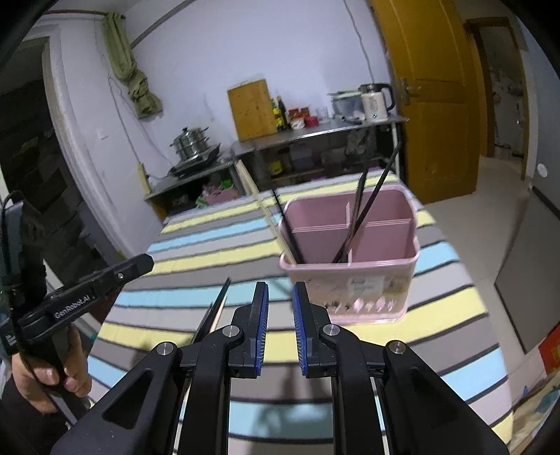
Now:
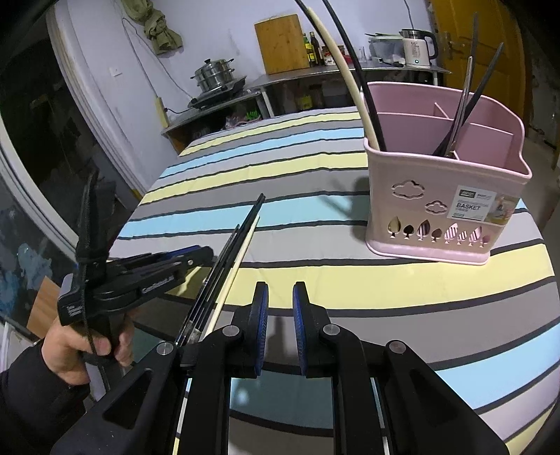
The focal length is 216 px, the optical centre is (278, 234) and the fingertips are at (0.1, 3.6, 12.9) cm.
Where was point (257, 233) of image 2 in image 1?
[225, 309]
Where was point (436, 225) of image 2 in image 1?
[344, 301]
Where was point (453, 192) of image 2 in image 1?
[345, 283]
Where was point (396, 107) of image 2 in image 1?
[312, 220]
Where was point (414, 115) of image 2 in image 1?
[320, 230]
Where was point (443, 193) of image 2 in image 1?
[339, 284]
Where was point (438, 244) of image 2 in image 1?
[352, 312]
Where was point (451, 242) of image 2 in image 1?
[362, 310]
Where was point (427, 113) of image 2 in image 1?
[337, 219]
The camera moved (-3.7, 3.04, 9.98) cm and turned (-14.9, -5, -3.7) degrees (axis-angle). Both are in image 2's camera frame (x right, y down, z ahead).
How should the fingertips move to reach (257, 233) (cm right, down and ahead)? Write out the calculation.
In image 1: (225, 309)
Lens distortion: too large to triangulate
Depth by eye ≈ 26.3 cm
Right of the camera = (x - centre x) * depth / focal length = (257 - 278) * 26.3 / 216 = -2.6 cm
Down from the camera = (y - centre y) * depth / focal length = (233 - 234) * 26.3 / 216 = -0.1 cm
Offset = (right, down, depth) - fingertips = (-2.6, -0.1, 26.3) - (0.1, 3.6, 12.9) = (-2.7, -3.7, 13.4) cm
Is that point where the fingertips would close? no
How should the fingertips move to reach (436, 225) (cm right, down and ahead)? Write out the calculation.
In image 1: (344, 301)
Lens distortion: too large to triangulate
Depth by eye ≈ 14.5 cm
Right of the camera ≈ 13.3 cm
Down from the camera ≈ -0.8 cm
Offset = (right, down, depth) - fingertips = (13.3, -0.8, 14.5) - (0.1, 3.6, 12.9) = (13.2, -4.4, 1.6) cm
Is that point where the fingertips would close? no
